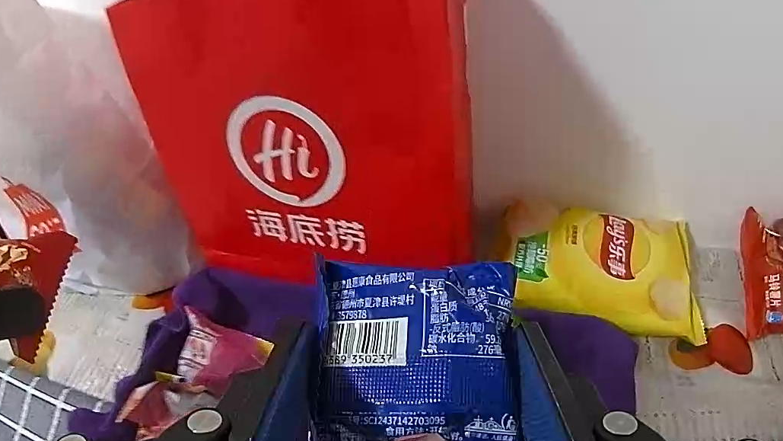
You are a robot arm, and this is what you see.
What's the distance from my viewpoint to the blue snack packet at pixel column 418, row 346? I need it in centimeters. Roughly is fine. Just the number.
11
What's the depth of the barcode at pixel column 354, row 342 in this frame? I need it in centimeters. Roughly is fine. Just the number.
11
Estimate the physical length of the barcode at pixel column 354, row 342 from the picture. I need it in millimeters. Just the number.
20
